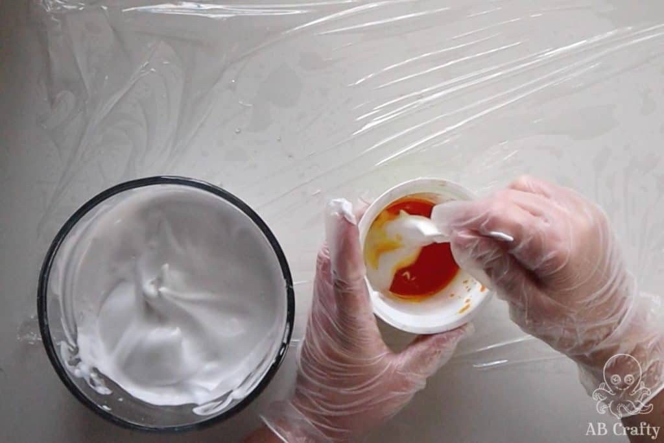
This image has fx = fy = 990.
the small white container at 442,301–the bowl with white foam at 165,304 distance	183 mm.
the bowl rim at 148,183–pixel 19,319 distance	140 mm.
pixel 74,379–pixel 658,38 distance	468 mm.
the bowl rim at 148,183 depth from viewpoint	631 mm.
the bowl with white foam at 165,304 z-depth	638 mm.
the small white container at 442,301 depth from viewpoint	660 mm.
